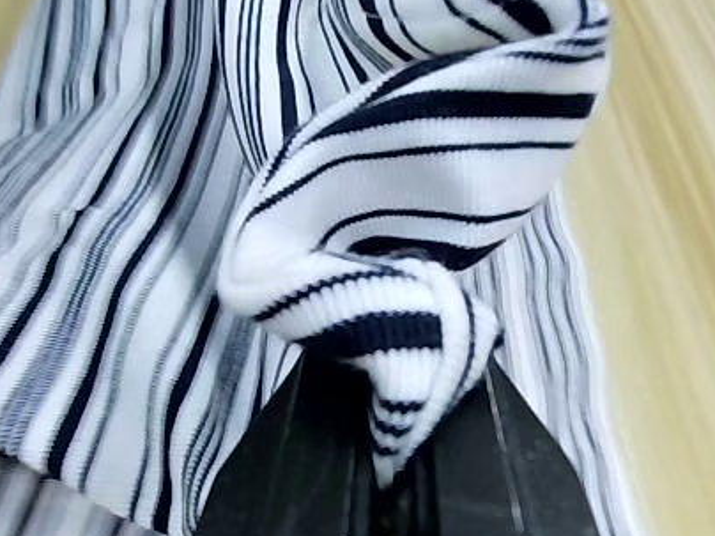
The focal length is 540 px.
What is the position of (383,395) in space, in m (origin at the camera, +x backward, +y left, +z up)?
(-0.060, -0.003, -0.014)

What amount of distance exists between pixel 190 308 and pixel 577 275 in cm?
17.4

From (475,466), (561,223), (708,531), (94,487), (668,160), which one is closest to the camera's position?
(475,466)

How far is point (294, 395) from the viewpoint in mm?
64

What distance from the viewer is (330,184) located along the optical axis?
0.07 metres

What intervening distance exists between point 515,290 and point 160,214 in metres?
0.14

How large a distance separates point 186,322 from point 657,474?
0.616 feet

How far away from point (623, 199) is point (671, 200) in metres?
0.04

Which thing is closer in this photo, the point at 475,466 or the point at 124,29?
the point at 475,466

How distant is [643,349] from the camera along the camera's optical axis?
23.7cm

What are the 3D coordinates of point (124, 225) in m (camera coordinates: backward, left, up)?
(-0.174, 0.071, 0.013)

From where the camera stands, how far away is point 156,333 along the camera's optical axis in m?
0.16

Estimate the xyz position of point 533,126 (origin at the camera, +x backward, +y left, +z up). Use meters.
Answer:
(-0.064, -0.022, 0.017)

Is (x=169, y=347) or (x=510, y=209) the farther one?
(x=169, y=347)

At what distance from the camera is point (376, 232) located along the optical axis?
0.239 feet

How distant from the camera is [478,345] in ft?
0.20

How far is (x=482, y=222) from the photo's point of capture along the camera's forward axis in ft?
0.23

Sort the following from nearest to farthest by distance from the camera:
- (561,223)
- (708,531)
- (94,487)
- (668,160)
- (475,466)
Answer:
1. (475,466)
2. (94,487)
3. (708,531)
4. (561,223)
5. (668,160)

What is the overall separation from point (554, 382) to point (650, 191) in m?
0.16

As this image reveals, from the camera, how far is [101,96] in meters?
0.20

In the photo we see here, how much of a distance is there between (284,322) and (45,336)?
0.11 metres

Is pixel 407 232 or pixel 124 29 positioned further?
pixel 124 29

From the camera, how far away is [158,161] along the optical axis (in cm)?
19.0
